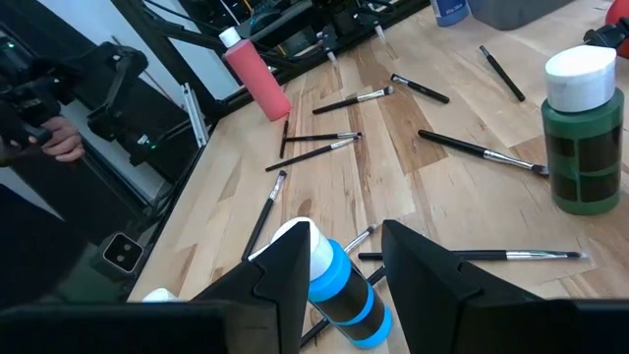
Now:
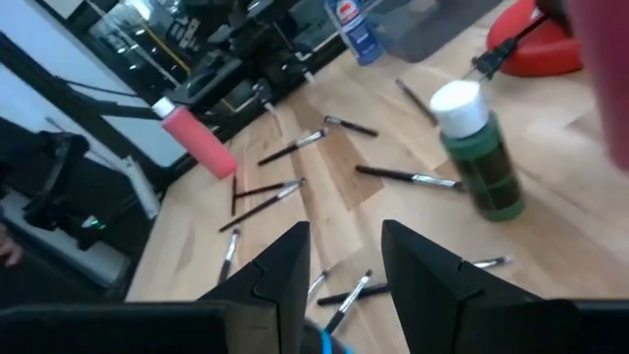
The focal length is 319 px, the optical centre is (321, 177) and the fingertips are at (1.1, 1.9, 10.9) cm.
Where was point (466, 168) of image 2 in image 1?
[562, 148]
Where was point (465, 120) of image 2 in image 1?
[584, 92]
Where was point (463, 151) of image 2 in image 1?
[567, 128]
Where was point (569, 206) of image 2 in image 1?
out of view
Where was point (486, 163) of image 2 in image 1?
[590, 147]
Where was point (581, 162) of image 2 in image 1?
out of view
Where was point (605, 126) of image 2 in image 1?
out of view
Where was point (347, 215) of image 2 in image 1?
[402, 178]
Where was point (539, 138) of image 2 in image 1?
out of view
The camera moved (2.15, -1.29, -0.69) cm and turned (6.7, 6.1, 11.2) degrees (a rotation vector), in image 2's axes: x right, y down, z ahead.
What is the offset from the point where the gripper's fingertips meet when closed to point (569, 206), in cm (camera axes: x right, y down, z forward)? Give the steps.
Match in image 1: out of view, so can't triangulate
Estimated depth ≈ 20.0 cm
Right of the camera ≈ 15.8 cm
Down from the camera ≈ 1.9 cm
From the fingertips = (right, down, depth) - fingertips = (15.8, 1.9, 20.0) - (1.1, 1.9, 10.9) = (14.7, 0.0, 9.1) cm
Would the fingertips close on that exact spot? no
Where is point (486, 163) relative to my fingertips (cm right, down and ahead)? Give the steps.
Match in image 1: (590, 147)
Lens distortion: small
With the camera's turn undone = (590, 147) rotated by (-6.7, -6.1, -11.2) degrees = (528, 141)
Parallax in x = 528 - 486 = 42 px
Pixels from centre = 528 - 321 = 207 px
Depth = (focal length · move right - pixels from centre · move ahead) / parallax = (319 · 2.15 - 207 · (-0.69)) / 42 = (685.85 - (-142.83)) / 42 = 828.68 / 42 = 19.7 cm
Right of the camera = (x - centre x) · depth / focal length = (486 - 321) · 19.7 / 319 = 10.2 cm
Down from the camera = (y - centre y) · depth / focal length = (163 - 177) · 19.7 / 319 = -0.9 cm
From the fingertips = (right, down, depth) - fingertips = (10.2, -0.9, 19.7) - (1.1, 1.9, 10.9) = (9.1, -2.8, 8.8) cm
Would the fingertips close on that exact spot? no
